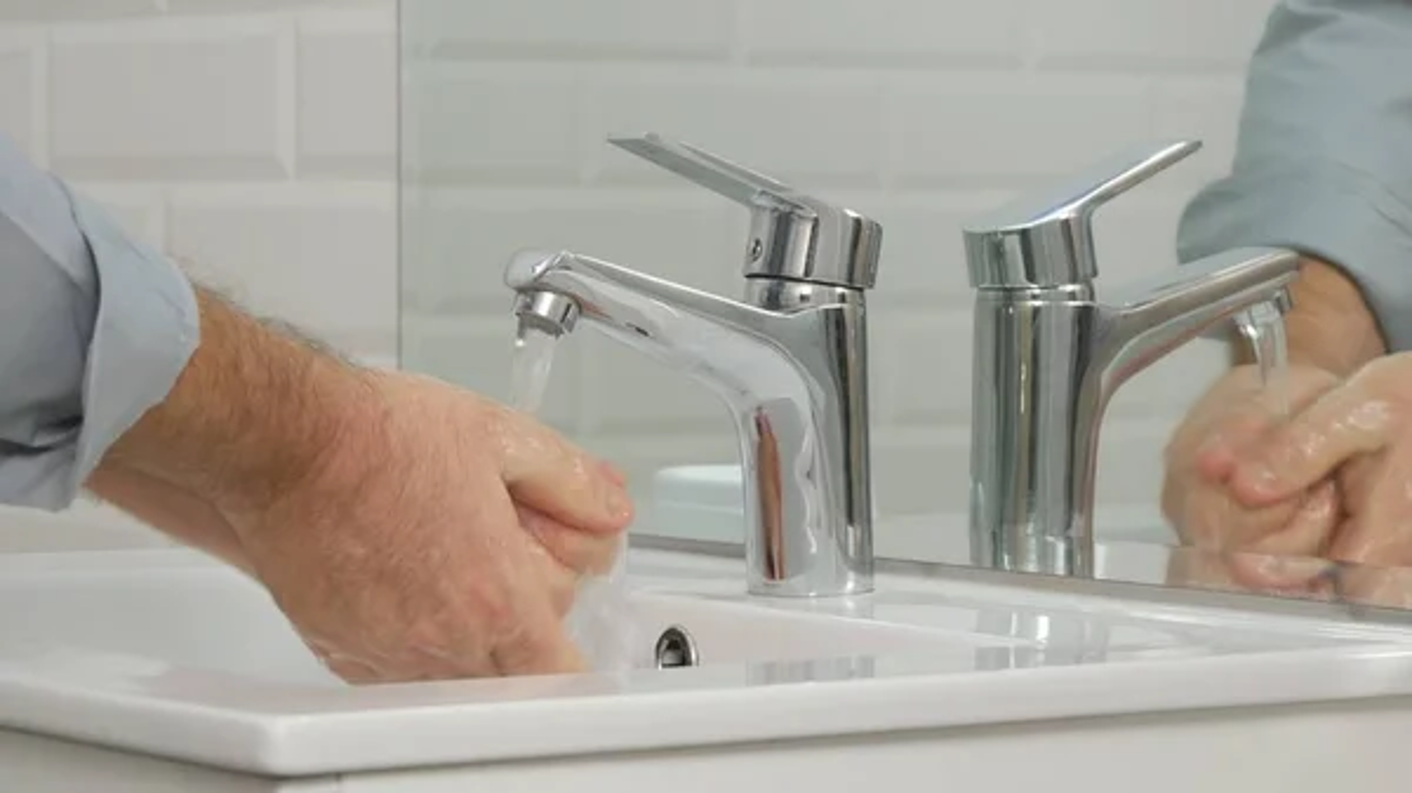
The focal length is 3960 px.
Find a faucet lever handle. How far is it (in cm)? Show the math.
Position in the image: (777, 217)
Opposite edges: (610, 137), (876, 276)
Span in pixels = √((876 − 610)² + (276 − 137)²) = 300 px
Actual span ≈ 11.1 cm
Depth = focal length × actual span / span in pixels = 3960 × 11.1 / 300 = 146.5 cm
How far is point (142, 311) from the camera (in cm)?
124.1
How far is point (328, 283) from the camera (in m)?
1.934
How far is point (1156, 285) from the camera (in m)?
1.459
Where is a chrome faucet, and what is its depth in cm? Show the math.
Position in the image: (756, 361)
Opposite edges: (634, 140), (869, 587)
Span in pixels = √((869 − 634)² + (587 − 140)²) = 505 px
Actual span ≈ 18.9 cm
Depth = focal length × actual span / span in pixels = 3960 × 18.9 / 505 = 148.2 cm
